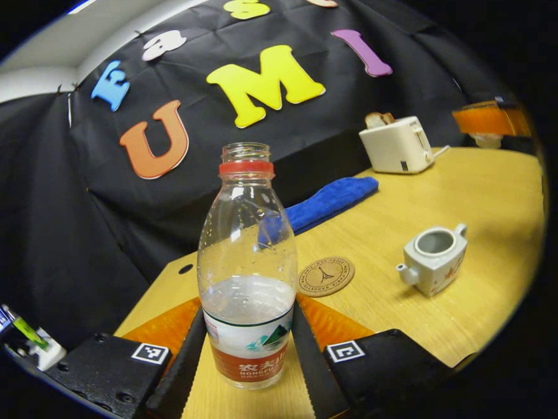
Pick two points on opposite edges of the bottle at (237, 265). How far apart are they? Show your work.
Actual size ≈ 5.3 cm
Opposite edges: (197, 268), (296, 263)
Size in pixels = √((296 − 197)² + (268 − 263)²) = 99 px
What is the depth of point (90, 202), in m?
0.611
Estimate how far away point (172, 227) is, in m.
0.698
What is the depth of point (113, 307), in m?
0.527
